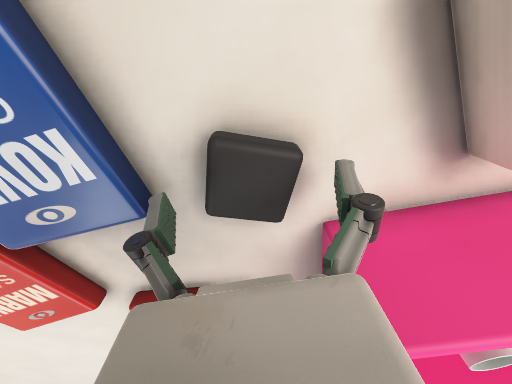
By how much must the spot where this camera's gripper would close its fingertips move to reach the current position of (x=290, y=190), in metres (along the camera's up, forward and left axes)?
(-0.002, 0.010, -0.036)

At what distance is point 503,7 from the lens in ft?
0.338

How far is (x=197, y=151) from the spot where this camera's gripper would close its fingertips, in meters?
0.063

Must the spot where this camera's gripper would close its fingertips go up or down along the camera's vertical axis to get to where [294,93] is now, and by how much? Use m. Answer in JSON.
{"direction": "up", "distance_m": 0.077}

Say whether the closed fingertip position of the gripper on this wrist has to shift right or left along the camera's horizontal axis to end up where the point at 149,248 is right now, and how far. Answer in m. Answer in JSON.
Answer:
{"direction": "left", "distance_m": 0.054}

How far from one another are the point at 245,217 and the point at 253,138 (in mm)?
75

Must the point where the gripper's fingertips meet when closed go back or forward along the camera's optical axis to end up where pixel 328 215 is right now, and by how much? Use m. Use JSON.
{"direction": "forward", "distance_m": 0.066}

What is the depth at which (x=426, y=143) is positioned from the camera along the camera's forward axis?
180 millimetres

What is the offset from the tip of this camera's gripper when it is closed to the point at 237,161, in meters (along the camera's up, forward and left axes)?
(0.021, -0.008, 0.010)

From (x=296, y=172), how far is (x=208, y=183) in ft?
0.249

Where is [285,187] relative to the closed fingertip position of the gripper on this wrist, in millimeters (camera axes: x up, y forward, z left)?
(1, 7, -31)

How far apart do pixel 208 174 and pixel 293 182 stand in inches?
2.88

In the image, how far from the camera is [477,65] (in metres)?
0.131

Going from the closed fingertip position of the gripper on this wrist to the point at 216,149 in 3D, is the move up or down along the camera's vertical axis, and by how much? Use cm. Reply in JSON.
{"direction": "up", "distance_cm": 3.0}

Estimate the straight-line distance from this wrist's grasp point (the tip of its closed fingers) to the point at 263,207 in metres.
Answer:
0.028

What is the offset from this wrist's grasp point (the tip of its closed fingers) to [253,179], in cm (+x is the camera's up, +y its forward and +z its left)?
(0.8, 0.1, -0.2)

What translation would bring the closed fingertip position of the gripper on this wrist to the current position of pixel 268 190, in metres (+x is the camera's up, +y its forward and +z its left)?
(-0.002, 0.008, -0.016)

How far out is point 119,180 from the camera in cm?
15.8

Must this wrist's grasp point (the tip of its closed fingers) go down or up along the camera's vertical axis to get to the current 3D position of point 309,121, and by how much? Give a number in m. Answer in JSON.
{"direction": "up", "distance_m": 0.059}

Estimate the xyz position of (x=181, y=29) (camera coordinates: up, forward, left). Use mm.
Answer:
(111, 128, 51)
